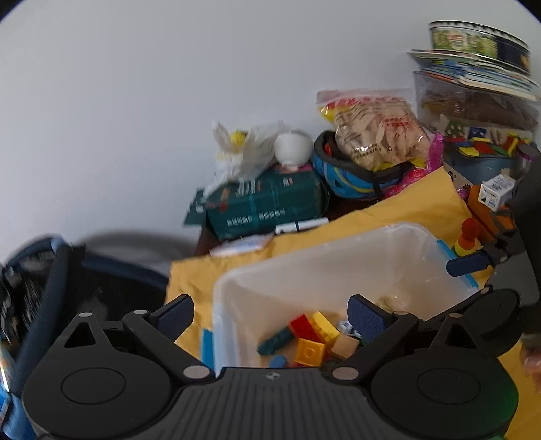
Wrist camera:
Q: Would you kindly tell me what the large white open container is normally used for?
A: It is normally used for holding or storing items.
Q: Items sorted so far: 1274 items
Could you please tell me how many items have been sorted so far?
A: 1274 items
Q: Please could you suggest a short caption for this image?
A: Gripper above a white bin of colourful objects
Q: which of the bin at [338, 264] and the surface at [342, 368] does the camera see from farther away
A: bin at [338, 264]
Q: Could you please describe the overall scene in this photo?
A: A black gripper reaches over a large white open container holding a few colourful small objects, including blue, red, yellow and orange ones. Behind it, assorted items such as a dark green case, a clear bag of colourful things and a stack of clear containers sit on a yellowish surface. The wall in the background is plain and pale.
